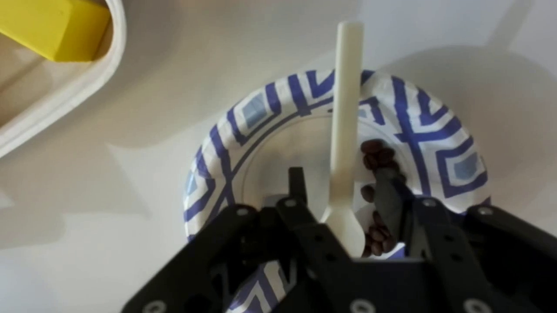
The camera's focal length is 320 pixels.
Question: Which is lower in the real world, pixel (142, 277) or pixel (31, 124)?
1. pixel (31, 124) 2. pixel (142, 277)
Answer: 2

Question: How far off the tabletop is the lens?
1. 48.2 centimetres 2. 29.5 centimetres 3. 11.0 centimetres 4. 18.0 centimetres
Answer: 4

